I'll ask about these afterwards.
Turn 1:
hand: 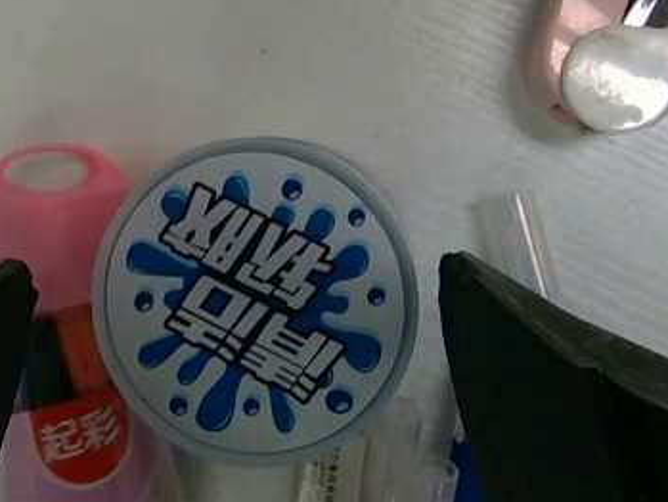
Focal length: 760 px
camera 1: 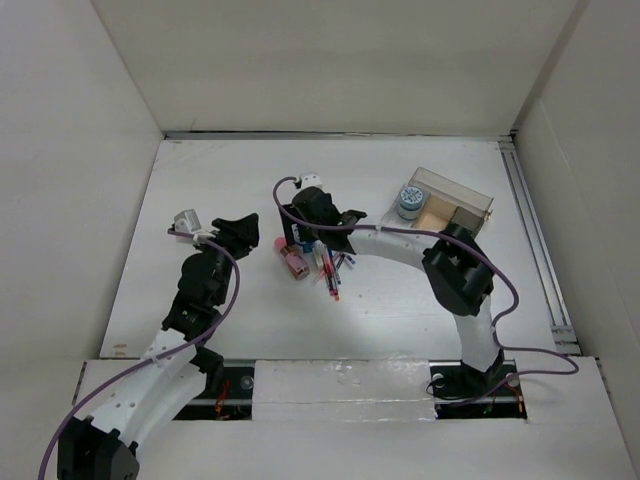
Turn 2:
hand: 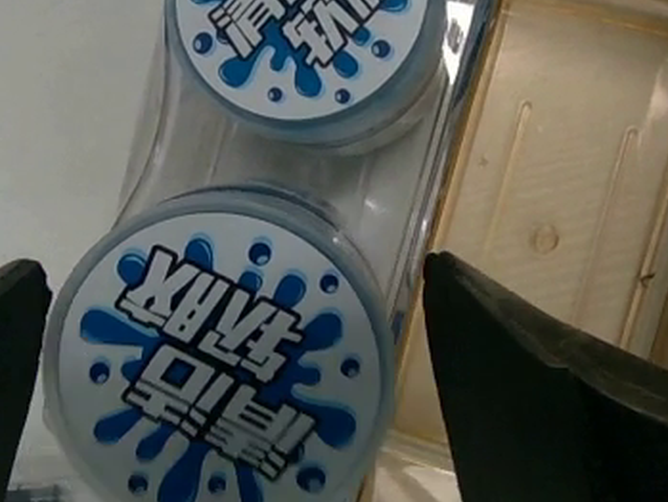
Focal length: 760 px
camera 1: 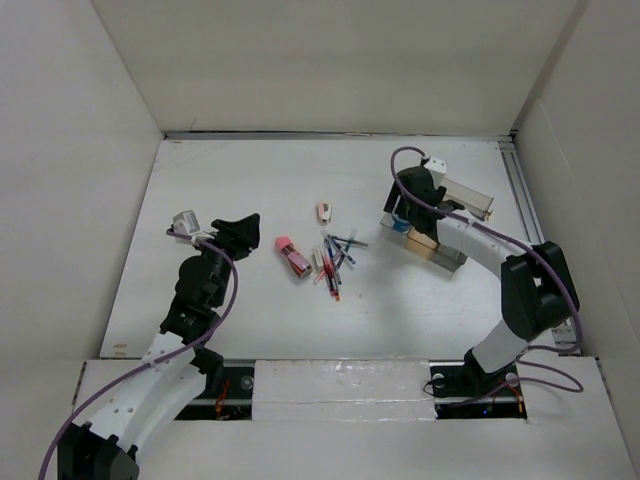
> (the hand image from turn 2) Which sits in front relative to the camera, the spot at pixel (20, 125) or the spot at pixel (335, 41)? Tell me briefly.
The closer one is the spot at pixel (335, 41).
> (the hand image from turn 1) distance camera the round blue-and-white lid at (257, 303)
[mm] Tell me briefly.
Looks like 144 millimetres.
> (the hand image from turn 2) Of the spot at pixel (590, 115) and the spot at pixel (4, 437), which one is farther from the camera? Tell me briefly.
The more distant is the spot at pixel (590, 115).
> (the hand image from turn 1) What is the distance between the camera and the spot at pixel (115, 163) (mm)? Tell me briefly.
That's 213 millimetres.
